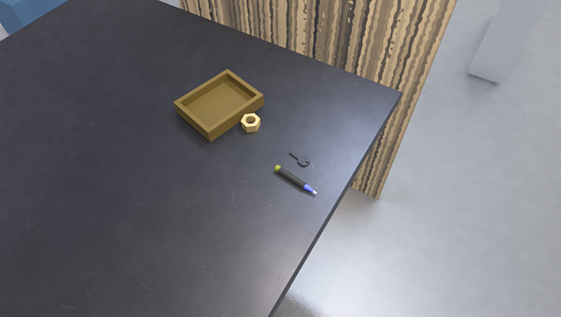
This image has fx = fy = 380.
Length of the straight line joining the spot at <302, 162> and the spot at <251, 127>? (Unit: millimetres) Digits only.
122
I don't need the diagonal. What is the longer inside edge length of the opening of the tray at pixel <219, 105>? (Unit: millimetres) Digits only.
121
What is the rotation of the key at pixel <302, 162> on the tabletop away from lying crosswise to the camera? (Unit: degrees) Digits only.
42
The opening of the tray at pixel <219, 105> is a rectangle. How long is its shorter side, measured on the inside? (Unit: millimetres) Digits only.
93
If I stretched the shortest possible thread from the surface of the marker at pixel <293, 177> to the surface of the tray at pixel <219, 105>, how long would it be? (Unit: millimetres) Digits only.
131
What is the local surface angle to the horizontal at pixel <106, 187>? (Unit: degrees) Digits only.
0
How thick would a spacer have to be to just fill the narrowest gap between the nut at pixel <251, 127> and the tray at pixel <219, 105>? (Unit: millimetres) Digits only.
5
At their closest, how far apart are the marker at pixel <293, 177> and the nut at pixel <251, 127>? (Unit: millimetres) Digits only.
95
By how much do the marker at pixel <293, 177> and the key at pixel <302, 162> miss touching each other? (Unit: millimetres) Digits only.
28
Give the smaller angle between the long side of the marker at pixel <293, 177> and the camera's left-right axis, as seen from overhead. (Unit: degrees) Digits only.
38
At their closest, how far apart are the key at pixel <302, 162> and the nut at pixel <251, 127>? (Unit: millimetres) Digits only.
80
